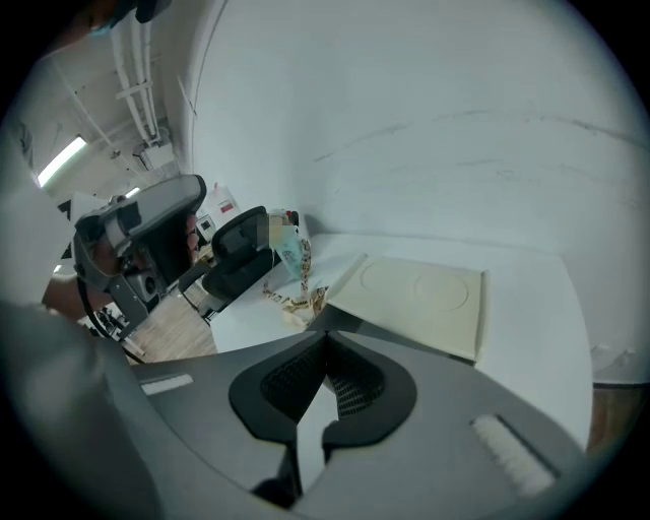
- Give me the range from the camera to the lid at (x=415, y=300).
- 20.0 cm
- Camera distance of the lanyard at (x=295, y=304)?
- 37.8 cm
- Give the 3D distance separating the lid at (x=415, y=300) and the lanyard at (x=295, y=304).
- 28.3 cm
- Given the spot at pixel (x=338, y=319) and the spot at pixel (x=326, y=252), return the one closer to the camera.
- the spot at pixel (x=338, y=319)
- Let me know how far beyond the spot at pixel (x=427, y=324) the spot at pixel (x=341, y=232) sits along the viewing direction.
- 47.4 cm
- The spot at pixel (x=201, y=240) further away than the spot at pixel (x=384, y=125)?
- yes
